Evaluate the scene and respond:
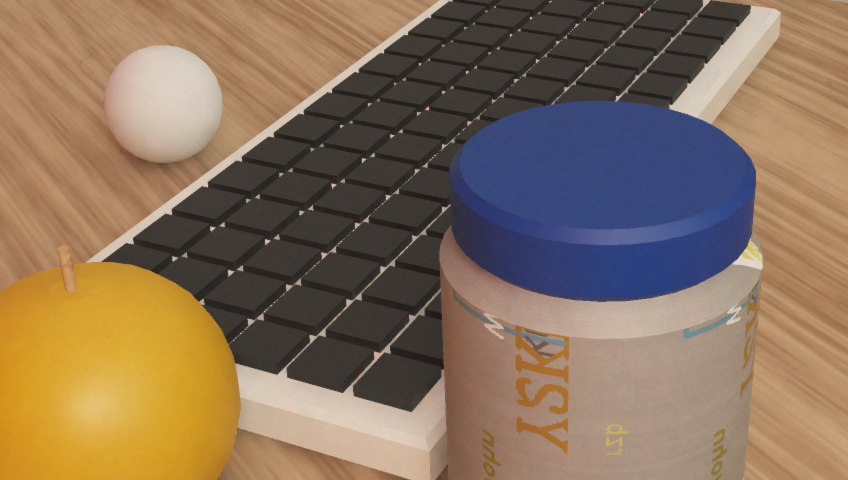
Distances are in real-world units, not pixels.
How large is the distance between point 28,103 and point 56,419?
28.0 cm

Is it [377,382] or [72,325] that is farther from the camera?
[377,382]

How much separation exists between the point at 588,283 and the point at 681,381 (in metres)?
0.028

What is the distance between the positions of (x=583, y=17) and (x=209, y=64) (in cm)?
14.8

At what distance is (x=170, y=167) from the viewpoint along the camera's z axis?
50.0 cm

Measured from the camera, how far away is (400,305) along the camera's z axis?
1.271ft

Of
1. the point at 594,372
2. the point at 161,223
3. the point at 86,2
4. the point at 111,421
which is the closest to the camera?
the point at 594,372

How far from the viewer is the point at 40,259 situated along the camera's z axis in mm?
449

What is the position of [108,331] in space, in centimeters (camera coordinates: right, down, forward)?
(-6.6, 1.9, 30.5)

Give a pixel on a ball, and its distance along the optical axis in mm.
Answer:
(163, 104), 478 mm

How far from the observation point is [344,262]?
407mm

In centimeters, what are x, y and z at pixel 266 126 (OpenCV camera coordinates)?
(-5.7, -4.1, 52.6)

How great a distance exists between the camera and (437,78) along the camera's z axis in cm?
51.5

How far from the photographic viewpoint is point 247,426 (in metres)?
0.365

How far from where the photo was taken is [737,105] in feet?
1.724

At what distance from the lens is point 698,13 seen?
55.9 centimetres

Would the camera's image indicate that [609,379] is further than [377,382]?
No

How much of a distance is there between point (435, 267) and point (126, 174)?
14.4cm
